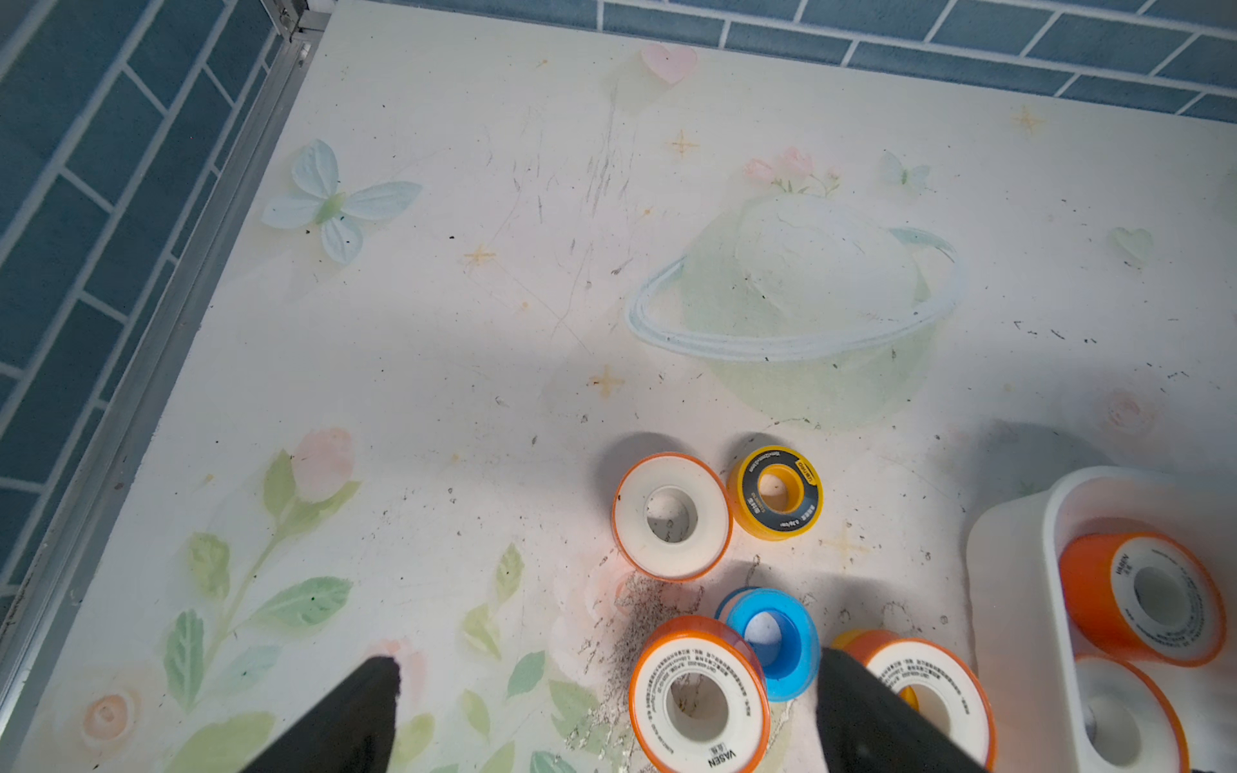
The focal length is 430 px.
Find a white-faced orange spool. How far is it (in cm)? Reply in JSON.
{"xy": [917, 667], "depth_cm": 22.4}
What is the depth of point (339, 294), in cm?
32.0
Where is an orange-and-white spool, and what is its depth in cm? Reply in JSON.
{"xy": [698, 701], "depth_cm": 25.2}
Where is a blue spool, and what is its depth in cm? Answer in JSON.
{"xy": [792, 661], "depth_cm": 24.7}
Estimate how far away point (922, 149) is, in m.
0.393
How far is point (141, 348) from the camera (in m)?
0.345
